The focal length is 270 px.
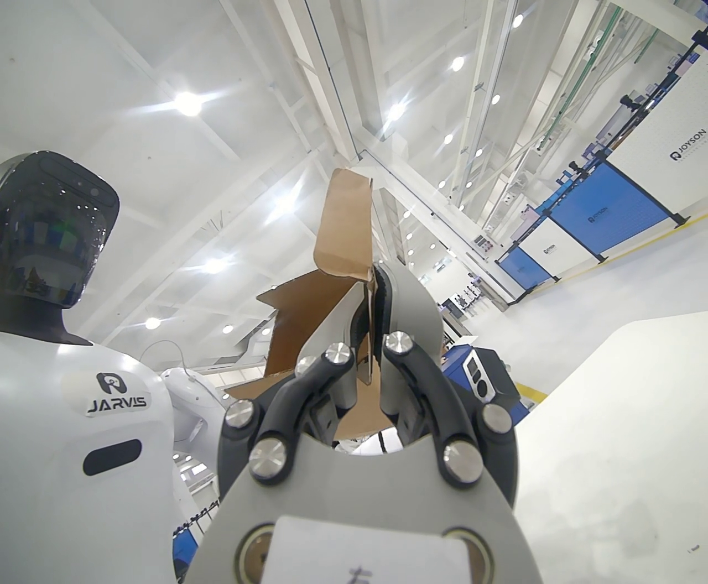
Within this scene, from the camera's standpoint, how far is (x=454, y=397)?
0.236 ft

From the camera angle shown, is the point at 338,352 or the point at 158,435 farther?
the point at 158,435

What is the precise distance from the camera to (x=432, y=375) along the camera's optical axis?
0.08m

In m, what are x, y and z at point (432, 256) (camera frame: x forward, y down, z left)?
(6.270, -0.545, -1.648)

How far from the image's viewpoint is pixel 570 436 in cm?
48.4

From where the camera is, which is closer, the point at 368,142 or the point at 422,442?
the point at 422,442

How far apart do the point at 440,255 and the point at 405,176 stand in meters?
2.50

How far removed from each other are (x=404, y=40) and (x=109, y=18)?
304.3 centimetres

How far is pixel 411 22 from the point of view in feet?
10.06

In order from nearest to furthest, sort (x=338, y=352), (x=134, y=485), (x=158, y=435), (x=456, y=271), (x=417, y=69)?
(x=338, y=352) → (x=134, y=485) → (x=158, y=435) → (x=417, y=69) → (x=456, y=271)

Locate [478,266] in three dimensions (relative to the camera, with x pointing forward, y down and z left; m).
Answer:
(4.686, -0.222, -2.037)

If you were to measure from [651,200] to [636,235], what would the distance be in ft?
2.54

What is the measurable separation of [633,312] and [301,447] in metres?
3.12

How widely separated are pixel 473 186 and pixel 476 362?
7.05m

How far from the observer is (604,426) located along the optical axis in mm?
437

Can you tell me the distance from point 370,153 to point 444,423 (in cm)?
452.1

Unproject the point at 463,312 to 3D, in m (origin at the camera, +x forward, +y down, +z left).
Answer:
(5.963, 0.747, -2.260)

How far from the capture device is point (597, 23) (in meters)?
3.47

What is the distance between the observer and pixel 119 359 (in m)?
0.32

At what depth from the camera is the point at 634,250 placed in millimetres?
3323

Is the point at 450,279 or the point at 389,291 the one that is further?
the point at 450,279

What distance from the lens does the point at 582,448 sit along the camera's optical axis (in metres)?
0.44

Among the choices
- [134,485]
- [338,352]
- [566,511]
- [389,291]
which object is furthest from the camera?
[566,511]
